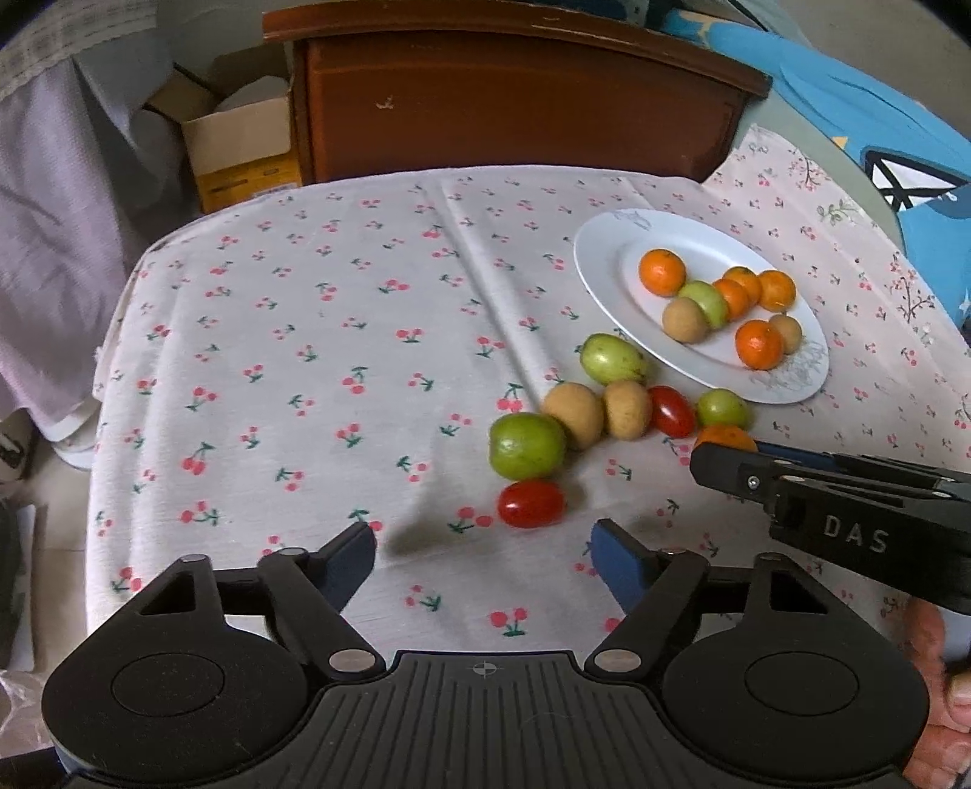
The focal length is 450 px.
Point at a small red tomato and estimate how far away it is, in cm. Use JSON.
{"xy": [531, 502], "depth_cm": 17.3}
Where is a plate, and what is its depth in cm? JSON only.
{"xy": [612, 242], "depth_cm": 30.5}
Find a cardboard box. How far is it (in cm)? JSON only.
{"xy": [244, 149], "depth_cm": 38.0}
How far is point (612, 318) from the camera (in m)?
0.246
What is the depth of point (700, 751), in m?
0.040
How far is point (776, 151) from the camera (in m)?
0.343
